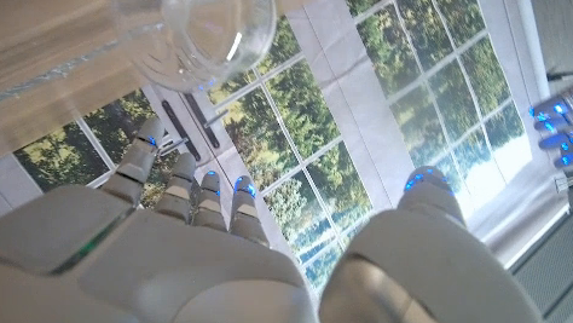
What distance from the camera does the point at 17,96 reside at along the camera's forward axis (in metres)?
0.23

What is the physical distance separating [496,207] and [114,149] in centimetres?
102.4

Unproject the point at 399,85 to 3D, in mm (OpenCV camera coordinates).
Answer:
(274, -173, 705)

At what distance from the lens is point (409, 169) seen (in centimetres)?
73.6

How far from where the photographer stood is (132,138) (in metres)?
0.48

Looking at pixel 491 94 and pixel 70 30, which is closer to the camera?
pixel 70 30

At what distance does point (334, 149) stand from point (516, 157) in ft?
2.01

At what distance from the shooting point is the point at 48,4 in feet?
0.47

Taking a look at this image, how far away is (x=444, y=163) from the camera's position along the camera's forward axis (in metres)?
0.78

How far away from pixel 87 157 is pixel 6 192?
133mm

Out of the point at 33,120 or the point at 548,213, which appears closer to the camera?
the point at 33,120

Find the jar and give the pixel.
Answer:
(190, 7)

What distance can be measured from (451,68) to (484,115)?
0.17 m

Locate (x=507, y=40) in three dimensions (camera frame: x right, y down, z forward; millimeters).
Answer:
(604, -309, 825)

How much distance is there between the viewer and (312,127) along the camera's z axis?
62.4 centimetres

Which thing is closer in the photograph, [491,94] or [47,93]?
[47,93]

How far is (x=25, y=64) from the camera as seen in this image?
0.609ft

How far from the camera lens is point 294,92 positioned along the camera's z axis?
0.60 metres
